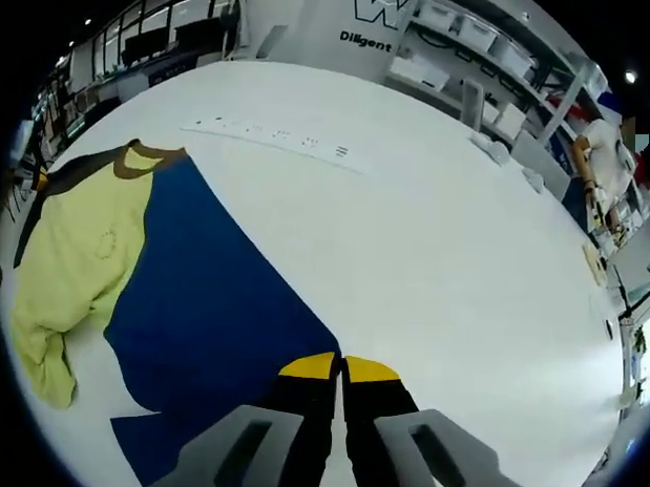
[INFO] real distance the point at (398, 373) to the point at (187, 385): 5.4 inches.
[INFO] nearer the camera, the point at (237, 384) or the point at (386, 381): The point at (386, 381).
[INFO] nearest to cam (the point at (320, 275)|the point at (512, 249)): The point at (320, 275).
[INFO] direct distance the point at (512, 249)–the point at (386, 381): 12.0 inches.
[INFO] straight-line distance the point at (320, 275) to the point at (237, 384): 3.8 inches.
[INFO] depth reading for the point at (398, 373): 5.1 inches.
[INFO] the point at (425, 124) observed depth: 17.4 inches.
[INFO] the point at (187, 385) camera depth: 3.6 inches.
